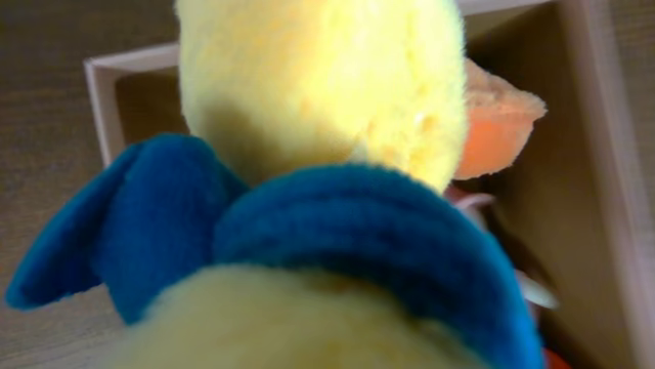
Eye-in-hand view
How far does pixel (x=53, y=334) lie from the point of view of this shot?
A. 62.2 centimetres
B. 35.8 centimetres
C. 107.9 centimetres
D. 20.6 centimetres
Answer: D.
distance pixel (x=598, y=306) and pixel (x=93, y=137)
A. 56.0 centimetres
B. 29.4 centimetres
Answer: B.
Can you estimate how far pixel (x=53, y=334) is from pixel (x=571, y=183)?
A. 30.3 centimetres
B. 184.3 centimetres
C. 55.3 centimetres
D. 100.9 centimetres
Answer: A.
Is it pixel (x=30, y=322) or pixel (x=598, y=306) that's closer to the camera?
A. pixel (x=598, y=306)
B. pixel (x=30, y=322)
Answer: A.
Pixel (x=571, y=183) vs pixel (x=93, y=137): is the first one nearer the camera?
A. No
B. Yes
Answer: B.
